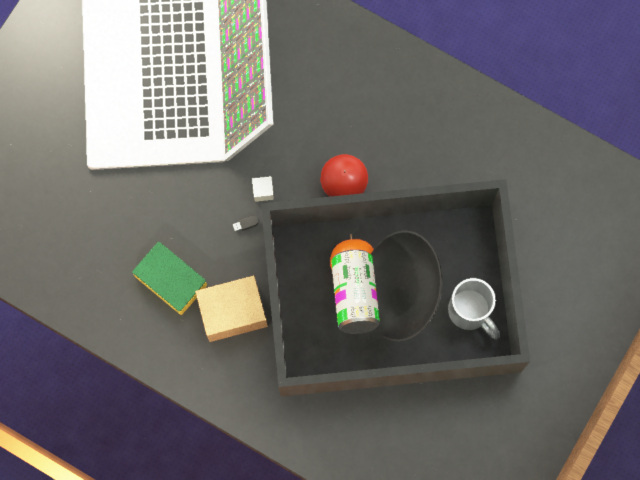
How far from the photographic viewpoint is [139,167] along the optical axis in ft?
9.05

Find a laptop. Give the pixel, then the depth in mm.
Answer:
[174,80], 2780 mm

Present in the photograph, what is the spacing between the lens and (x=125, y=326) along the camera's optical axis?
8.854 ft

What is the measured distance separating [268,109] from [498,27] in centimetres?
125.6

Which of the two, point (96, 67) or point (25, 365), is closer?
point (96, 67)

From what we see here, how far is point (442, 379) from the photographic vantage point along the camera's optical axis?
2.67 meters

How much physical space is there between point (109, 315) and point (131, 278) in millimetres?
72

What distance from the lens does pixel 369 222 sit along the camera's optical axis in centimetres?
273.3

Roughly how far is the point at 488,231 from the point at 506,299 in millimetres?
128

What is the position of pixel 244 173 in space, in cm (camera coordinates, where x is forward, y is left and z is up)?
(275.6, 12.8, 11.3)

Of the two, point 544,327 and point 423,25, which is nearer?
point 544,327

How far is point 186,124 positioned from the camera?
2.76 metres

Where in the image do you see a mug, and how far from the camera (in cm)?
(473, 306), 269.7 cm

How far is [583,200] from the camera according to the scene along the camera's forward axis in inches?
108.01

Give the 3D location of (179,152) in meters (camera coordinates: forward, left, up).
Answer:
(2.752, 0.239, 0.149)

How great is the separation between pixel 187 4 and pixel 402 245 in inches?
23.13

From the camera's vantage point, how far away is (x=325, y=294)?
2.71 m

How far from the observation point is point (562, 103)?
3.65 meters
